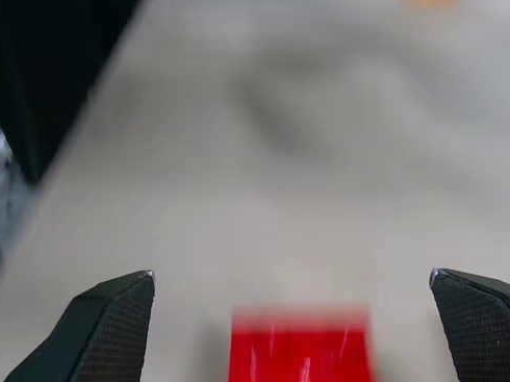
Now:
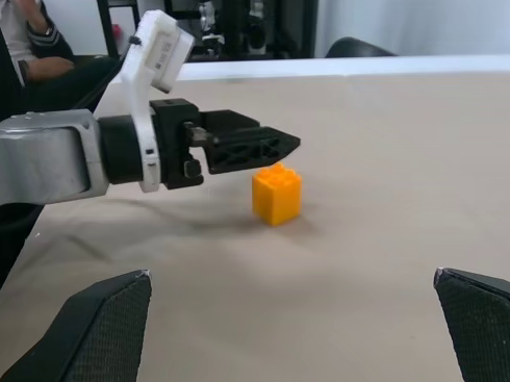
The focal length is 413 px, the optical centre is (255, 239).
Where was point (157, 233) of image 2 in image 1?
[291, 5]
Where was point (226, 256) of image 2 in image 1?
[378, 24]
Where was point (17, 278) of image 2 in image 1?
[138, 42]
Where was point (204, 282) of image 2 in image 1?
[355, 45]
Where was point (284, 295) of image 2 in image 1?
[460, 57]
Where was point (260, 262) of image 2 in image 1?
[423, 29]
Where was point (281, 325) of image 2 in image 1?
[460, 83]
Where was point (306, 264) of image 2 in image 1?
[485, 31]
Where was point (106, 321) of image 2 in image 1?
on the gripper
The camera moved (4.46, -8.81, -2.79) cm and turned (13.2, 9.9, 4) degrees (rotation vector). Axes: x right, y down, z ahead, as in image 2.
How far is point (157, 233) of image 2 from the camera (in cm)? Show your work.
Match in image 1: (291, 5)
Lens distortion: small
With the camera's turn undone = (291, 5) rotated by (-13.2, -9.9, -4) degrees = (207, 118)
Shift in y = 118 - 233 = -115 px
Pixels from centre = 118 - 239 = -121 px
Depth = (focal length * move down - pixels from centre * move ahead) / shift = (413 * (-8.81) - (-121) * (-2.79)) / (-115) = (-3638.53 - 337.59) / (-115) = -3976.12 / (-115) = 34.6 cm
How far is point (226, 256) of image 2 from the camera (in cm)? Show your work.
Match in image 1: (378, 24)
Lens distortion: small
With the camera's turn undone = (378, 24) rotated by (-13.2, -9.9, -4) degrees = (286, 134)
Shift in y = 134 - 256 = -122 px
Pixels from centre = 134 - 239 = -105 px
Depth = (focal length * move down - pixels from centre * move ahead) / shift = (413 * (-8.81) - (-105) * (-2.79)) / (-122) = (-3638.53 - 292.95) / (-122) = -3931.48 / (-122) = 32.2 cm
